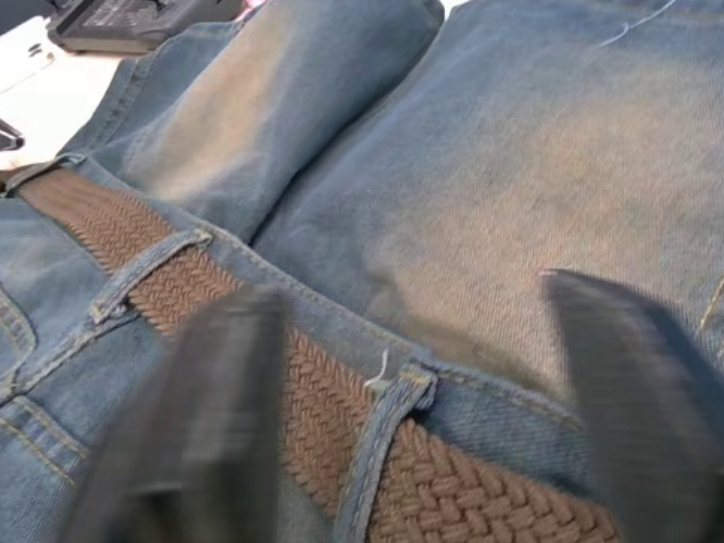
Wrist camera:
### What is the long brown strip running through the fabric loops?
A belt

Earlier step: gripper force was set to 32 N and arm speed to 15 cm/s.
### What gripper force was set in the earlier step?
The gripper force was set to 32 N.

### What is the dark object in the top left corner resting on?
A white surface

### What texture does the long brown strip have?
Braided, woven texture

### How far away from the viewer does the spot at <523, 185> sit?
approx. 7.6 inches

